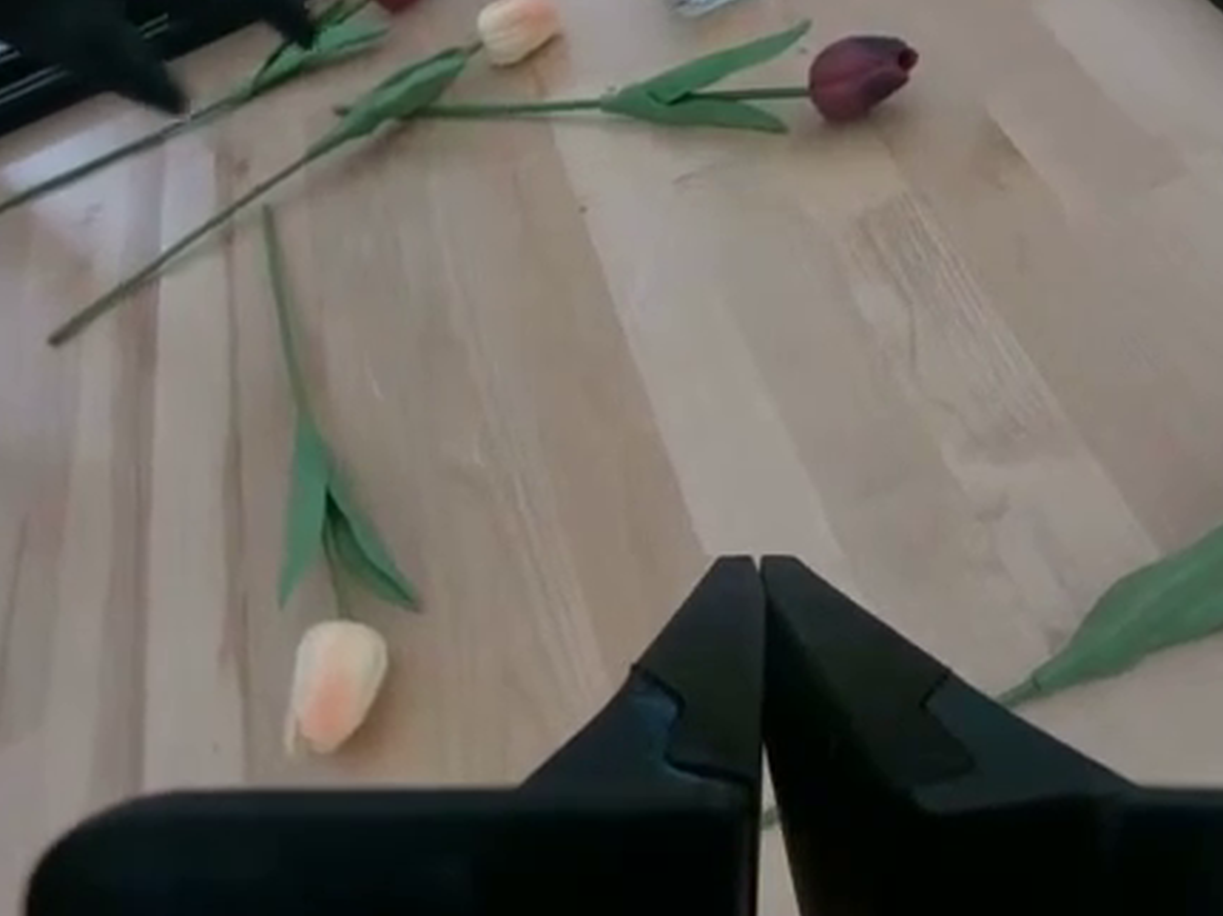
the red tulip at (860, 69) depth from viewpoint ... 40.7 cm
grip width for the red tulip at (860, 69) ... 4.3 cm
